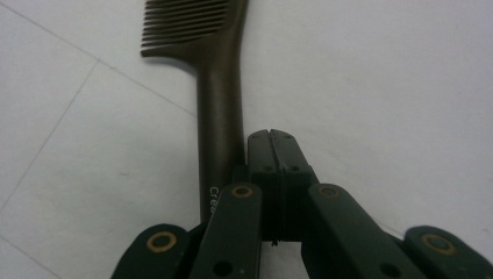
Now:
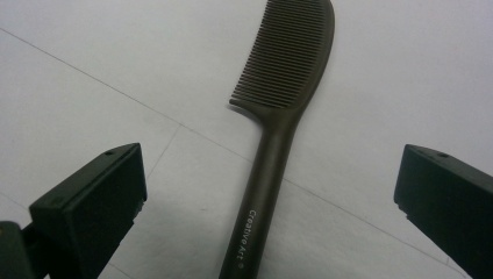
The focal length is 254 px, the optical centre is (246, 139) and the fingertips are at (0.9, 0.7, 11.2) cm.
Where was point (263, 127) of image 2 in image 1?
[194, 70]
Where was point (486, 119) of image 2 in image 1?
out of view
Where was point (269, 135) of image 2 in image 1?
[205, 75]
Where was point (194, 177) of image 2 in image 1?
[113, 131]
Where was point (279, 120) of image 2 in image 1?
[211, 52]
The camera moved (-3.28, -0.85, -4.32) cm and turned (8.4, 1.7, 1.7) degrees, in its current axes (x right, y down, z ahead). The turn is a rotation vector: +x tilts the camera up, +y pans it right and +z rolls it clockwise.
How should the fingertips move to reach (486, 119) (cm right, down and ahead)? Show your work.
In image 1: out of view, so can't triangulate
Depth ≈ 16.1 cm
Right of the camera ≈ 15.4 cm
Down from the camera ≈ -1.3 cm
From the fingertips = (right, down, depth) - fingertips = (15.4, -1.3, 16.1) - (0.9, 0.7, 11.2) = (14.5, -2.0, 4.9) cm
Would the fingertips close on that exact spot? no
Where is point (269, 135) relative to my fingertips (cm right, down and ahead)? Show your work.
In image 1: (205, 75)
Lens distortion: small
Corrected for the turn = (205, 75) rotated by (-8.4, -1.7, -1.7) degrees = (197, 115)
Disparity in x = 197 - 269 = -72 px
Pixels from centre = 197 - 246 = -49 px
Depth = (focal length × move right - pixels from centre × move ahead) / disparity = (254 × (-3.28) - (-49) × (-4.32)) / (-72) = (-833.12 - 211.68) / (-72) = -1044.8 / (-72) = 14.5 cm
Right of the camera = (x - centre x) × depth / focal length = (269 - 246) × 14.5 / 254 = 1.3 cm
Down from the camera = (y - centre y) × depth / focal length = (135 - 139) × 14.5 / 254 = -0.2 cm
From the fingertips = (right, down, depth) - fingertips = (1.3, -0.2, 14.5) - (0.9, 0.7, 11.2) = (0.4, -0.9, 3.3) cm
Would the fingertips close on that exact spot? no
